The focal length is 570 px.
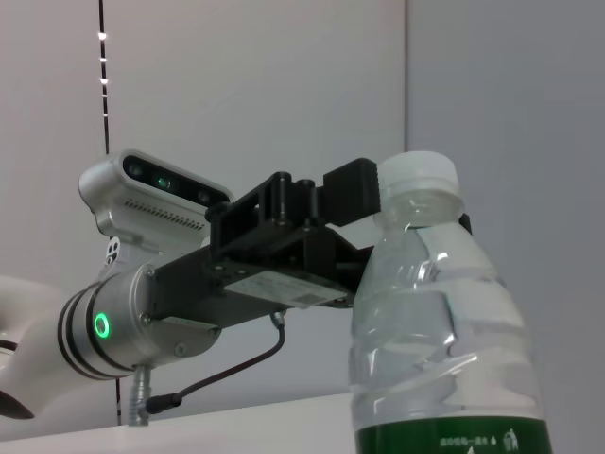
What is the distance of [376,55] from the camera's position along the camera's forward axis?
797 millimetres

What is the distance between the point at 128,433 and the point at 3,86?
42.7cm

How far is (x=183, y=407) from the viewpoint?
0.746 metres

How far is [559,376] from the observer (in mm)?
555

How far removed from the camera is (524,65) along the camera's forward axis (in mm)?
585

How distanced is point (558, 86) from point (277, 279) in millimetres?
423

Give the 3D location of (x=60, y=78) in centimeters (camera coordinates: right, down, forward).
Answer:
(-29.1, -17.6, 67.9)

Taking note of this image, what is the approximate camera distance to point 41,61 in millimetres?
672

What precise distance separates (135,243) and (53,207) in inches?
15.30

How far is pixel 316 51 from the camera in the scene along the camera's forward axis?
0.774 meters

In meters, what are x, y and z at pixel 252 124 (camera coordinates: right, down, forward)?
(-0.074, -0.137, 0.753)

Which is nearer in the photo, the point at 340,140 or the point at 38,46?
the point at 38,46

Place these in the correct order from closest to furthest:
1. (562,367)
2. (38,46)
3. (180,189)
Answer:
(180,189) < (562,367) < (38,46)

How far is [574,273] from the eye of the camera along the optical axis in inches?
20.92

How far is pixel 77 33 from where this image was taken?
0.682 metres

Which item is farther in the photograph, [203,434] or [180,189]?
[203,434]

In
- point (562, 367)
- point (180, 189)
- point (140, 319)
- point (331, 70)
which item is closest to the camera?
point (140, 319)

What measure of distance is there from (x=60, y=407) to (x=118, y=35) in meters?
0.455

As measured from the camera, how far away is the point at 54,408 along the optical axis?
2.288ft

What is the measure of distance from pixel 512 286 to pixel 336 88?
35.4 centimetres

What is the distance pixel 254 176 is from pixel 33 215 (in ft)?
0.883

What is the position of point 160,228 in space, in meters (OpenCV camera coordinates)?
(-0.094, 0.000, 0.362)

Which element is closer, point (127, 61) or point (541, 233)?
point (541, 233)
